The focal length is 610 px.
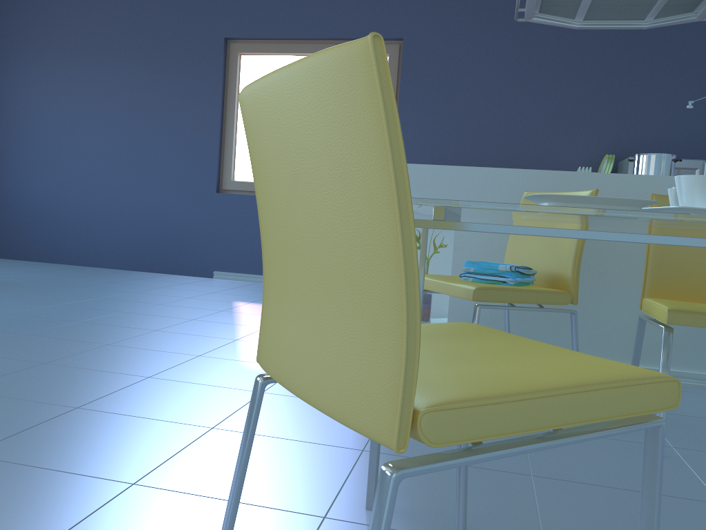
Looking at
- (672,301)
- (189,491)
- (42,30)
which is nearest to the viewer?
(189,491)

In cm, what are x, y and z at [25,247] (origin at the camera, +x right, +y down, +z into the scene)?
(-294, -16, 549)

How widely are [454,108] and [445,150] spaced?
32 centimetres

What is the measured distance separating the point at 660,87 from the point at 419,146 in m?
1.73

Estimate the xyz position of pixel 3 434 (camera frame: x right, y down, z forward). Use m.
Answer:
(-0.80, 0.39, 1.41)

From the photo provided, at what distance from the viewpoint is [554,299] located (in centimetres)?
188

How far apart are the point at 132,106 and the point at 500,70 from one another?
305cm

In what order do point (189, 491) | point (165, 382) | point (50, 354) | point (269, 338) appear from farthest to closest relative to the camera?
1. point (50, 354)
2. point (165, 382)
3. point (189, 491)
4. point (269, 338)

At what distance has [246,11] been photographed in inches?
194

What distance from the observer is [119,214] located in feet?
17.3

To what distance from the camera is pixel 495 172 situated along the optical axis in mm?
2454

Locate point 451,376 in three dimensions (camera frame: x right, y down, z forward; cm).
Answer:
(11, 12, 68)

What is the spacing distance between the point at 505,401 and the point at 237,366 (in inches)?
66.3

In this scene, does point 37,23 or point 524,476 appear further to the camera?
point 37,23

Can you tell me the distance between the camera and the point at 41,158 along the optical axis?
17.8 ft

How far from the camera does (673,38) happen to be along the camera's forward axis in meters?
4.28

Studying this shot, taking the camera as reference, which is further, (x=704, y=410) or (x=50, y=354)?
(x=50, y=354)

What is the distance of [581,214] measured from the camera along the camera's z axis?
3.37ft

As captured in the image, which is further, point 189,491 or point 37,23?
point 37,23

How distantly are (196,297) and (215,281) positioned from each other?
101 centimetres

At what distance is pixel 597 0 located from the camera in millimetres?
2627

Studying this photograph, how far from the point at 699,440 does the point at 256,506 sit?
1286 mm

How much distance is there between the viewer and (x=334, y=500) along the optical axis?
1189 mm
